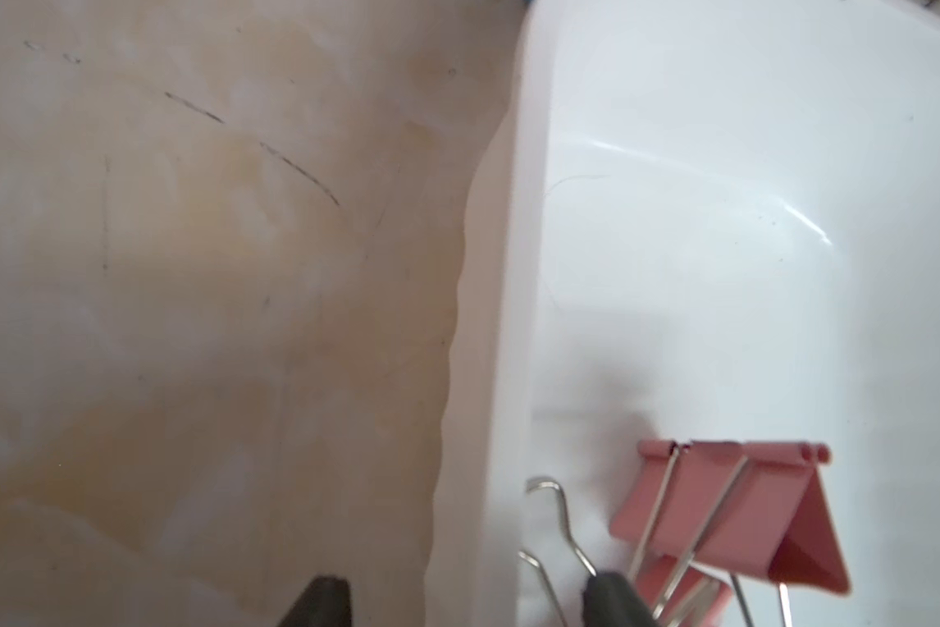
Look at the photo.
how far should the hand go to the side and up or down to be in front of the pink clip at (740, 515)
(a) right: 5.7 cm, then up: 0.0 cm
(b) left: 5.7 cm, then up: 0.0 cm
a
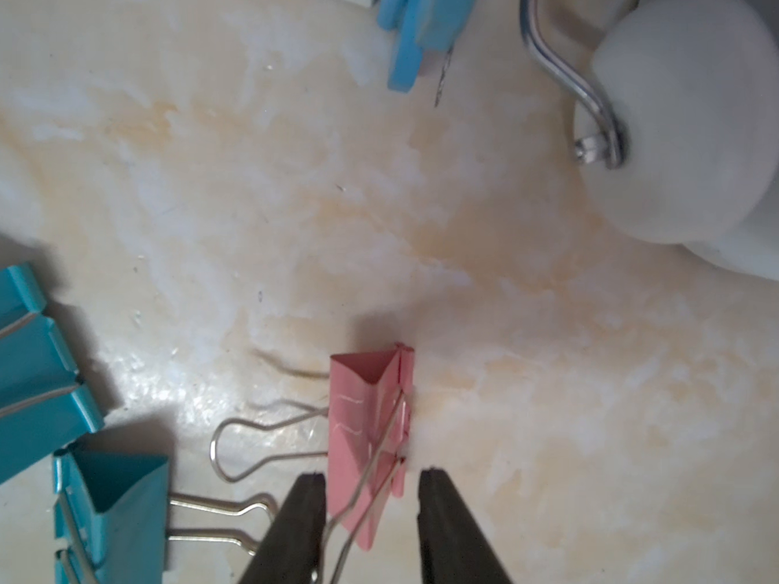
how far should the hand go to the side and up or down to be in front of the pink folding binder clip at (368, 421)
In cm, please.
left: 0.0 cm, then up: 1.0 cm
